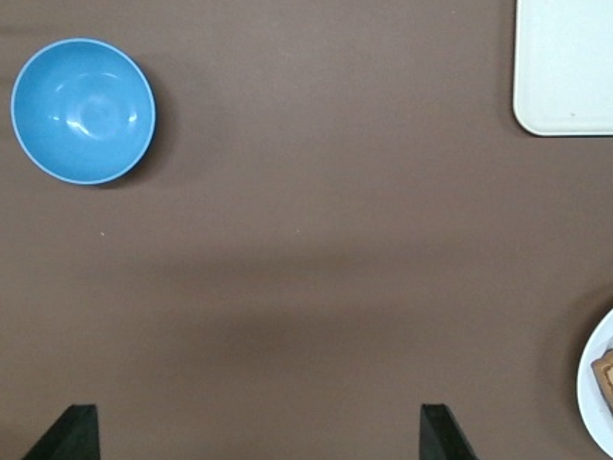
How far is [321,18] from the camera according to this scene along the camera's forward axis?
538 mm

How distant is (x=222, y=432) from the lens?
0.606 meters

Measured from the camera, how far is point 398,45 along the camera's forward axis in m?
0.545

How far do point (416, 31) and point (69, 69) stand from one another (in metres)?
0.343

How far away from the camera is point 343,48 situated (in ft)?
1.783

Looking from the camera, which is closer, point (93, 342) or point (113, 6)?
point (113, 6)

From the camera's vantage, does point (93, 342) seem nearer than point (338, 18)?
No

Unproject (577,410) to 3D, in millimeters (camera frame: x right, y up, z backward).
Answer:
(300, -200, -614)

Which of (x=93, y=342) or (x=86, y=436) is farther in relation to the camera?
(x=93, y=342)

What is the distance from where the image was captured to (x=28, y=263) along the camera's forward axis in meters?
0.570

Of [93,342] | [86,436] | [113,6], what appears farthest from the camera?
[93,342]

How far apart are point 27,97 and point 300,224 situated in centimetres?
29.0

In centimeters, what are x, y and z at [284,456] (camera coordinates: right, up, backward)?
(-2.5, -25.2, -61.3)

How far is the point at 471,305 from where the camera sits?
1.941 feet

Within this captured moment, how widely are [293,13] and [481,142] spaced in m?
0.233

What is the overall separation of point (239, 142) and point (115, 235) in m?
0.163

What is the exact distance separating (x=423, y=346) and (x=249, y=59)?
0.355 meters

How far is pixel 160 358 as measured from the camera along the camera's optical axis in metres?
0.591

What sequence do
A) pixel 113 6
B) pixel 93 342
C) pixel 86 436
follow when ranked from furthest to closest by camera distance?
pixel 93 342 → pixel 113 6 → pixel 86 436

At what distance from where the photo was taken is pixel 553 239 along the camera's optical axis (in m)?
0.583

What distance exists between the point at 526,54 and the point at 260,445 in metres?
0.503

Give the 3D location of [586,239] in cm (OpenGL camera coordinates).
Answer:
(29.9, -1.0, -58.4)

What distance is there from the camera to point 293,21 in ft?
1.764
